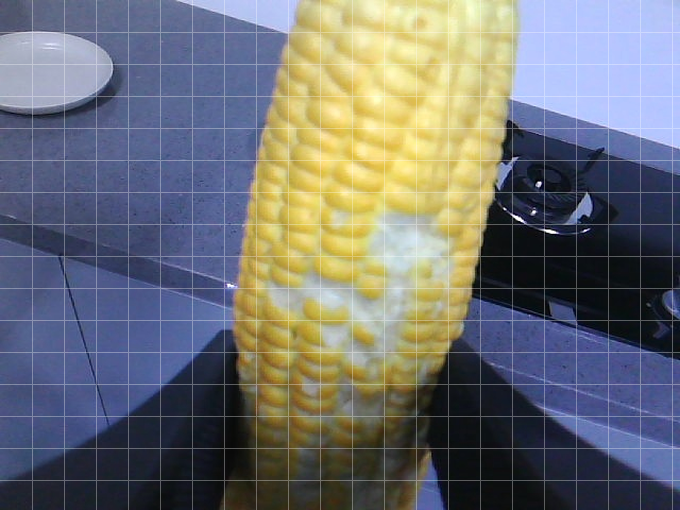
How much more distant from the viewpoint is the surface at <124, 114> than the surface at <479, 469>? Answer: About 62.9 cm.
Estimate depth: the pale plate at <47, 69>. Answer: About 73.1 cm.
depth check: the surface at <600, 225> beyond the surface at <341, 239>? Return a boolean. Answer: True
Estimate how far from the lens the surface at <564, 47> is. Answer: About 87.8 cm.
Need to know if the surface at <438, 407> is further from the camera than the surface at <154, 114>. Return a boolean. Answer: False
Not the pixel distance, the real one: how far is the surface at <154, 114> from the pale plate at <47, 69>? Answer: About 16.4 cm.
